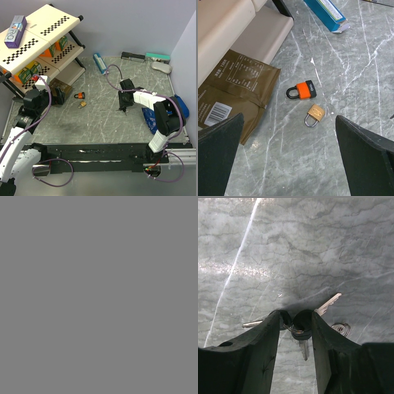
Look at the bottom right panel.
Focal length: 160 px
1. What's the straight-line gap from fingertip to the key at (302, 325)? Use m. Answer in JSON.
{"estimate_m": 0.019}
